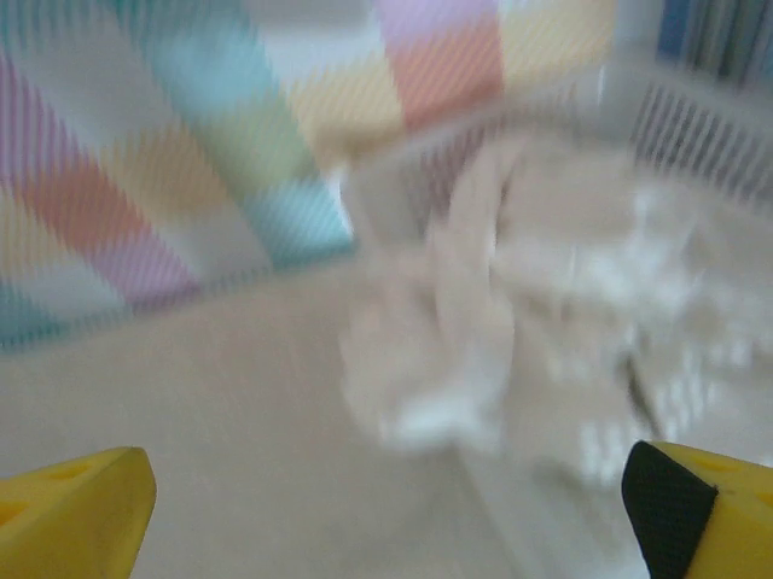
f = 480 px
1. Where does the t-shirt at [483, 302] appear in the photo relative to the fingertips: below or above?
Above.
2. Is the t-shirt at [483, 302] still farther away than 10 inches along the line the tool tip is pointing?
No.
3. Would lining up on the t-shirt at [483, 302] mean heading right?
Yes.
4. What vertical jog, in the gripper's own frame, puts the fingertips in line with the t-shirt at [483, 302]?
2.0 inches down.
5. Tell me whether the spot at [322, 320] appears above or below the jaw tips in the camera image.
Above.
